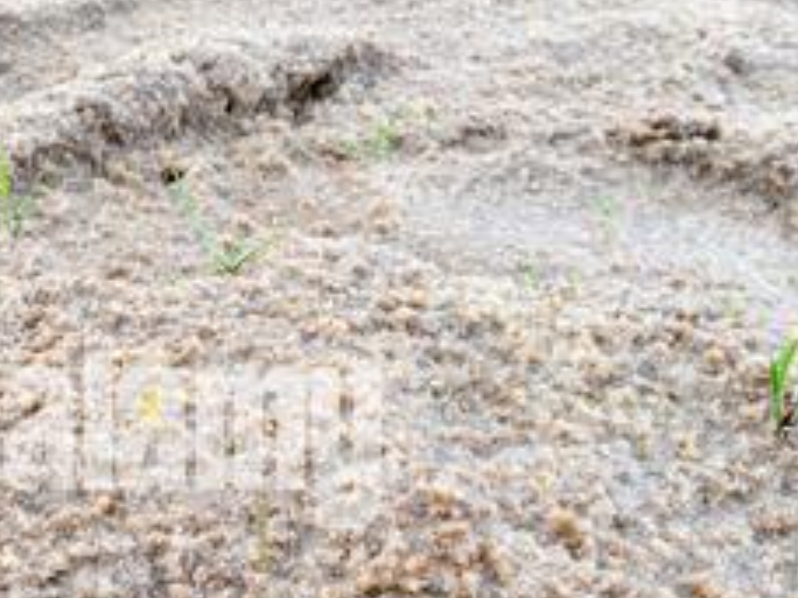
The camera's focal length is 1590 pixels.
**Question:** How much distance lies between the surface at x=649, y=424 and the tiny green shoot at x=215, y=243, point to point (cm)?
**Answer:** around 18 cm

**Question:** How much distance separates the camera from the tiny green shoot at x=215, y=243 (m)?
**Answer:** around 0.62 m

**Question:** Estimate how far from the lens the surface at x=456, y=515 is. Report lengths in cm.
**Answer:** around 50 cm

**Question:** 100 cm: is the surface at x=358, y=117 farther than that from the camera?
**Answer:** no

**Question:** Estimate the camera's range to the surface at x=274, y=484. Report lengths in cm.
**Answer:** around 51 cm

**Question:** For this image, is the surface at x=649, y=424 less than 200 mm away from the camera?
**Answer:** no

